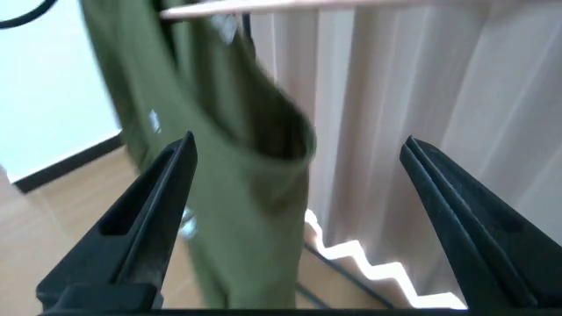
spatial distance the spot at (499, 71) to the spot at (288, 86) (cm): 53.5
spatial distance the spot at (325, 113) to the spot at (115, 191) (cm): 120.8
distance camera to the spot at (325, 113) (cm): 81.5
